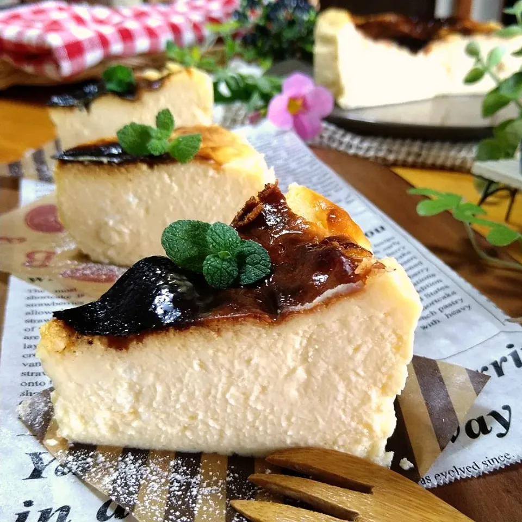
The cheesecake slice at x=243, y=345 measures 0.056 meters across.
A gripper closing on the pink flower needs an opening of about 0.027 meters.
Measured along its longest side, the cheesecake slice at x=243, y=345 is about 0.090 meters.
The pink flower sits 0.341 meters from the camera.
